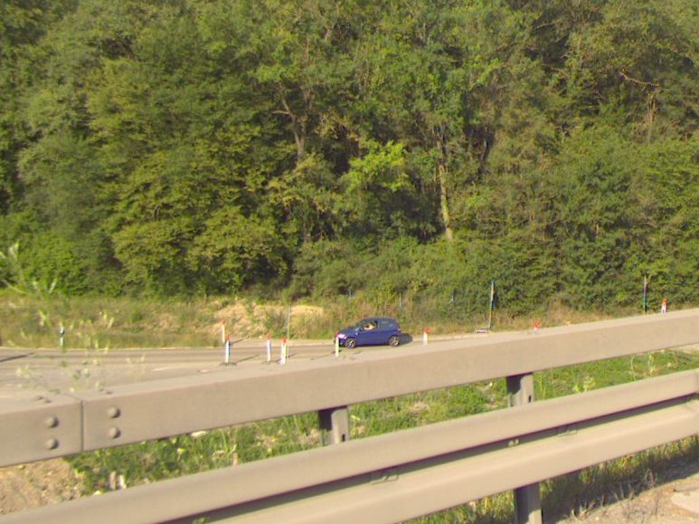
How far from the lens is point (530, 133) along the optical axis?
5777 centimetres

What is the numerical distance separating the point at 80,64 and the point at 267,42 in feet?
43.8

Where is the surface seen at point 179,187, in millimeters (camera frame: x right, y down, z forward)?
(-9891, -4312, 54307)

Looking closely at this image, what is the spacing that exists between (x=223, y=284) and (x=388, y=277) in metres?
11.0

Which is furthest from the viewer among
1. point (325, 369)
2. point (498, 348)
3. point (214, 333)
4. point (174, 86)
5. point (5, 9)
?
point (5, 9)

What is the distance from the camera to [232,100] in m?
55.1

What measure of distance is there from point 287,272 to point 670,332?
24517 millimetres

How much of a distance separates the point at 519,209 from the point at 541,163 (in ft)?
11.1

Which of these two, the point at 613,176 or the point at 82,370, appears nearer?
the point at 82,370

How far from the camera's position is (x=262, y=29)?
5383 cm

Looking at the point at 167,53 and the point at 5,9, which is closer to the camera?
the point at 167,53

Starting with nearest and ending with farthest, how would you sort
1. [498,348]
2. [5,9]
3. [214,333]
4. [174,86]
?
[498,348], [214,333], [174,86], [5,9]

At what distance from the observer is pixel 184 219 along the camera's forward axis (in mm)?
56374

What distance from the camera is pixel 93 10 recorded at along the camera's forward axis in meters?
61.0

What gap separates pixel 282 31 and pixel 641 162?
26.2 metres

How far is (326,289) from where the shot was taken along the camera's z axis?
57562mm

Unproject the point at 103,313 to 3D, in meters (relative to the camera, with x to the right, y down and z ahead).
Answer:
(-15.29, 3.08, 58.92)

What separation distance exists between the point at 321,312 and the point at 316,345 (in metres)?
6.18

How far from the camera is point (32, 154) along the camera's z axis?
6598 centimetres

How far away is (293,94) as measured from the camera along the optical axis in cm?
6567

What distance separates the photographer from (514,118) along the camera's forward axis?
58954 millimetres

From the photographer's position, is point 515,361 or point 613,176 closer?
point 515,361

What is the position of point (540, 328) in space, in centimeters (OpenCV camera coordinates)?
(1179, 393, 5460)
